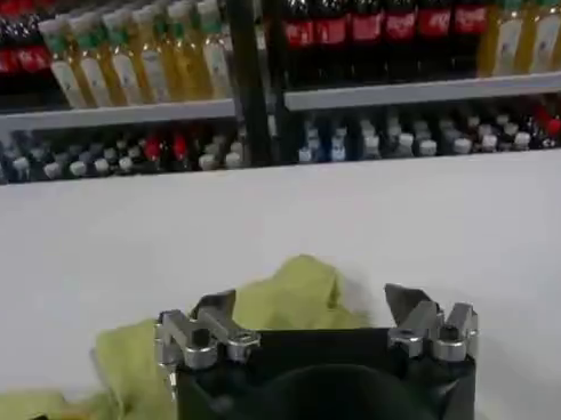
Please tell me the depth of the spot at pixel (x=41, y=80) as seen from the camera.
[a] 0.927 metres
[b] 0.458 metres
[c] 1.876 metres
Answer: a
Please tell me the depth of the spot at pixel (x=79, y=192) as seen from the camera.
[a] 0.232 metres
[b] 0.411 metres
Answer: b
Please tell me the depth of the spot at pixel (x=422, y=190) as seen from the camera.
[a] 0.649 metres
[b] 0.338 metres
Answer: b
